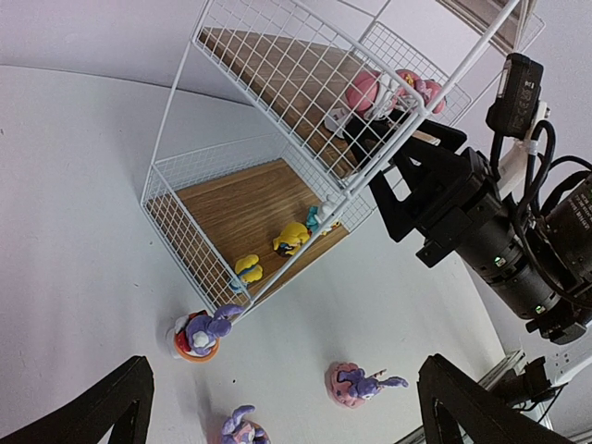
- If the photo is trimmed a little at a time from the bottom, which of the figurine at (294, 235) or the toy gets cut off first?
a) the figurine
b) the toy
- b) the toy
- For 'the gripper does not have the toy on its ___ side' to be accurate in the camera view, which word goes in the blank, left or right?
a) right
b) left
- b) left
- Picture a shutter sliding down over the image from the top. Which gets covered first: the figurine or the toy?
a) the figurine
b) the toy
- a) the figurine
